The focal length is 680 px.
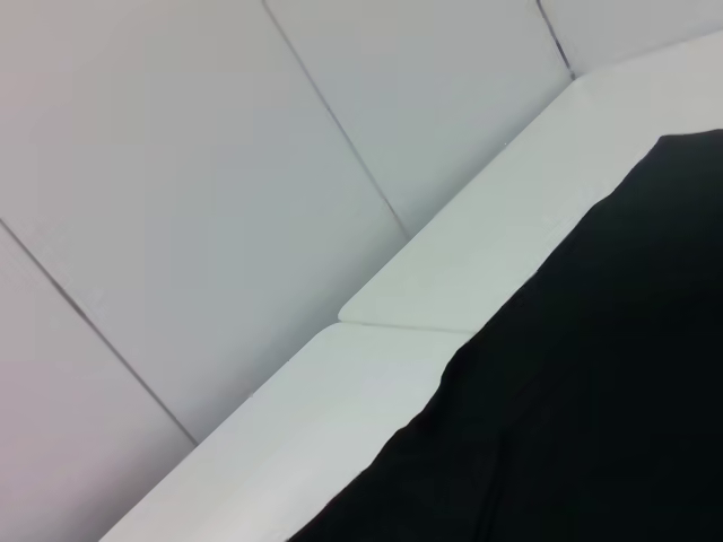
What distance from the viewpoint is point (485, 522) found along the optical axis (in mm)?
405

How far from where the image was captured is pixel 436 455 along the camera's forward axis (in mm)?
480

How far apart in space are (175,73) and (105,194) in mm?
157

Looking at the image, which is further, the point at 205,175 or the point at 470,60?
the point at 470,60

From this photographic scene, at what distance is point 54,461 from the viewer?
0.730 m

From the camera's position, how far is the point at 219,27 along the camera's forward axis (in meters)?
0.792

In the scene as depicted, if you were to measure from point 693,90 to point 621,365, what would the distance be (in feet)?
1.521

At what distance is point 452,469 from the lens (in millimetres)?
459

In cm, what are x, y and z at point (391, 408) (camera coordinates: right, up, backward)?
(2.0, -11.5, -58.0)

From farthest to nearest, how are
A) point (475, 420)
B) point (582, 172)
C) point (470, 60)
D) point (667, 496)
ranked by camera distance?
point (470, 60)
point (582, 172)
point (475, 420)
point (667, 496)

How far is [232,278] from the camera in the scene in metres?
0.816

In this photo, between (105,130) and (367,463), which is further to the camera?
(105,130)

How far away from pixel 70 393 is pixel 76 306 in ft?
0.304

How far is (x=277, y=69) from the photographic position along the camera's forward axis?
2.721 feet

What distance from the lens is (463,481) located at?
444 millimetres

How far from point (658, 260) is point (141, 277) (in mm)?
530

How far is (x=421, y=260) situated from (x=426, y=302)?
0.112m

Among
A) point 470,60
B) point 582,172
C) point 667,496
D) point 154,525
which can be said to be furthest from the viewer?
point 470,60

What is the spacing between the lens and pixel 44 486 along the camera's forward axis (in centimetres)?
72.6

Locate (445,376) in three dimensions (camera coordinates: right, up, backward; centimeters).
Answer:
(6.3, -8.5, -55.9)

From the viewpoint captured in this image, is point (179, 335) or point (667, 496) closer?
point (667, 496)

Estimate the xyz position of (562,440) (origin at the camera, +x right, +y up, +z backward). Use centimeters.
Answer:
(12.0, -10.4, -42.8)

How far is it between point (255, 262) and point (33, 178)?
25.4cm
